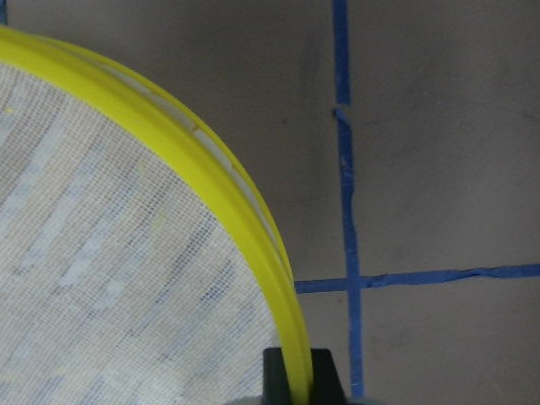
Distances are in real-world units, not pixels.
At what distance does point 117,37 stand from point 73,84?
28.2 centimetres

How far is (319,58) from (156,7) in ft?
0.393

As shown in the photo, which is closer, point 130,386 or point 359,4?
point 130,386

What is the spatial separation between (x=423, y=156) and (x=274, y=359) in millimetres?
238

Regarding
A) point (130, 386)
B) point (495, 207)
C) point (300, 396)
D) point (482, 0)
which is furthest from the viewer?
point (495, 207)

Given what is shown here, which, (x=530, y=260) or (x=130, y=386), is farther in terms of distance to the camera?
(x=530, y=260)

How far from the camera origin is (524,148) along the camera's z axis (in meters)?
0.339

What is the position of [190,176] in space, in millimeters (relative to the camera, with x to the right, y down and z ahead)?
(-15, -5, 85)

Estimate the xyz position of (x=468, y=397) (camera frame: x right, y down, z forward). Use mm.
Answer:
(158, 155, 374)

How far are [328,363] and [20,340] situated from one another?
0.342 ft

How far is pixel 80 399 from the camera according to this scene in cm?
15.9

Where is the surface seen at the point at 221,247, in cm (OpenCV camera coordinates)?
(-1.4, 1.3, 13.6)

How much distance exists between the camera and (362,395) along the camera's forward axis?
0.377m

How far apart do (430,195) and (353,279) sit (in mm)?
85

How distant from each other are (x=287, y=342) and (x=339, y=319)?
281 mm

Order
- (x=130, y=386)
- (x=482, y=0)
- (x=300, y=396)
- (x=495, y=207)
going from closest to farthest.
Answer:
1. (x=300, y=396)
2. (x=130, y=386)
3. (x=482, y=0)
4. (x=495, y=207)

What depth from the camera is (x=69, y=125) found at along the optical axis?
5.38 inches

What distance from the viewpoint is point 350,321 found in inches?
14.43

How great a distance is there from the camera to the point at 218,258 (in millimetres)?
138

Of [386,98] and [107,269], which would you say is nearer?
[107,269]

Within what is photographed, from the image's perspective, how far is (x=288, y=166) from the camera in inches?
13.68

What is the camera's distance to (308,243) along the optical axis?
0.357 meters

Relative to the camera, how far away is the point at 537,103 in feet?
1.094
